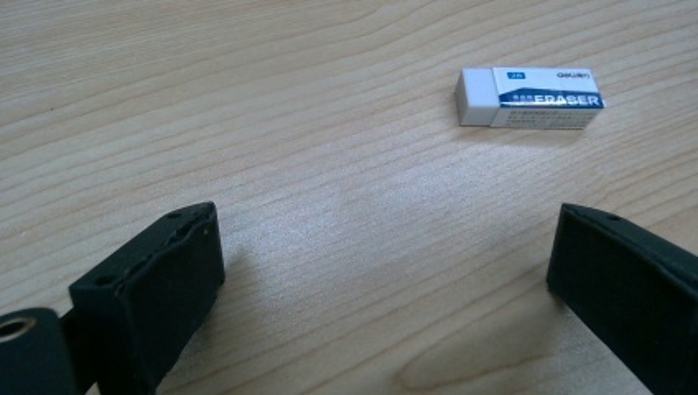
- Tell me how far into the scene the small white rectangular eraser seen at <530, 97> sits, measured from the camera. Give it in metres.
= 0.114
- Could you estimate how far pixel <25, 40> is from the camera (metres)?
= 0.143
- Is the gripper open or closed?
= The gripper is open, with a wide gap between its fingers.
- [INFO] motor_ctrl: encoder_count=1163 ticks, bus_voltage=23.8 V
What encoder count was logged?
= The logged encoder count was 1163 ticks.
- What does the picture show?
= A white eraser in a blue and white printed sleeve lies on a light wood-grain surface, with two black gripper fingers in the foreground.
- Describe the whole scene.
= A pale surface with a wood-grain pattern fills the view, with a soft sheen of light near the middle. An eraser in a printed paper sleeve sits toward the upper right. Two black gripper fingers reach in from the lower left and lower right, with nothing between them.
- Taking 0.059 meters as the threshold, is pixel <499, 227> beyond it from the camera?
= yep
